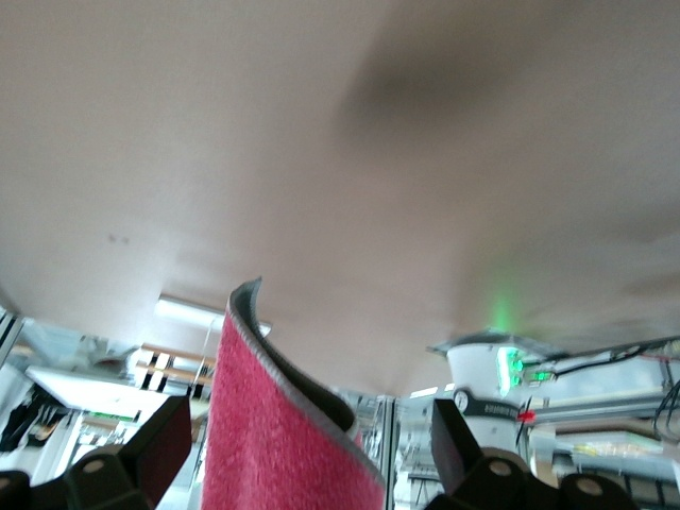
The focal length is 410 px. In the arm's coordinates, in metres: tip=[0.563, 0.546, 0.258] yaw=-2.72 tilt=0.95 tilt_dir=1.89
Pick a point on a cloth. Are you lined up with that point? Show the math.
Cloth: at (266, 445)
Spot straight below the gripper: (315, 406)
Error right in the image ≈ -0.020 m
Error up in the image ≈ -0.015 m
Image right, in the arm's axes = (cos(yaw), sin(yaw)) = (cos(-2.72), sin(-2.72)) = (-0.912, -0.409)
Image up, in the arm's axes = (-sin(yaw), cos(yaw)) = (0.409, -0.912)
Move = error right * image right + error up * image up = -0.020 * (-0.912, -0.409) + (-0.015) * (0.409, -0.912) = (0.012, 0.022) m
Target = tip + move = (0.563, 0.546) + (0.012, 0.022) = (0.575, 0.568) m
Length of the move = sqrt(0.012^2 + 0.022^2) = 0.025 m
Lined up (within 0.02 m)? 0.025 >= 0.02, so no
